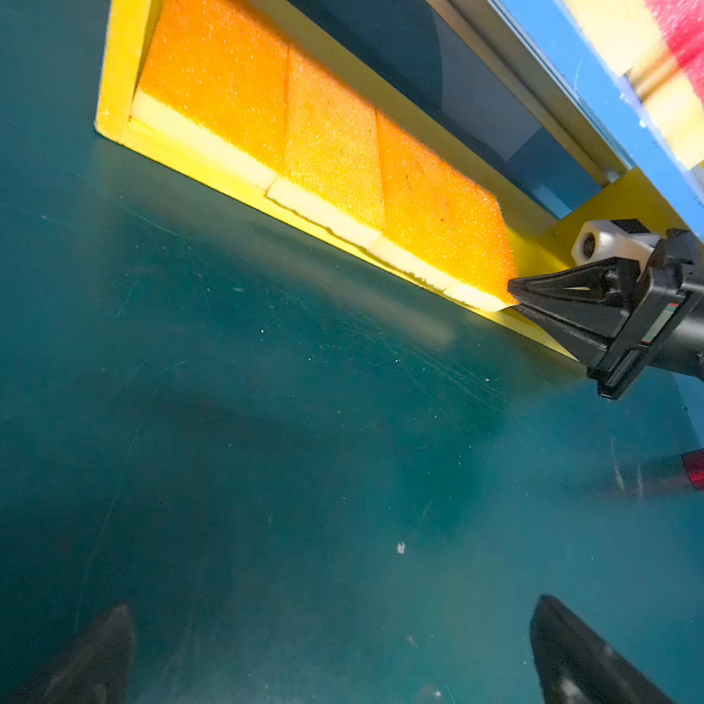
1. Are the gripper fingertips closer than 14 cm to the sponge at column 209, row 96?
No
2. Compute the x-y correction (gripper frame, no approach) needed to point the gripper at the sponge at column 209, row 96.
Left 5.4 cm, then up 11.7 cm
